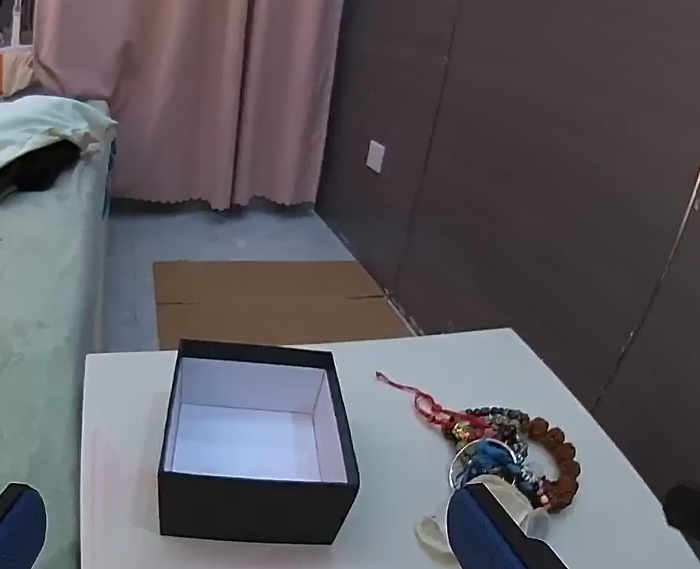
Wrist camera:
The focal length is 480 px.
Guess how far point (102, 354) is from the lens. 352 mm
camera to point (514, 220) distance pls 1000 mm
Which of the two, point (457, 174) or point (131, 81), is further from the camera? point (131, 81)
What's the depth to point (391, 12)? 1373 mm
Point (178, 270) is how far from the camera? 1379 mm
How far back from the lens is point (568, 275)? 867 mm
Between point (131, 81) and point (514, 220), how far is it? 1280 mm
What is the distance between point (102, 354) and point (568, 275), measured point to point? 815 mm
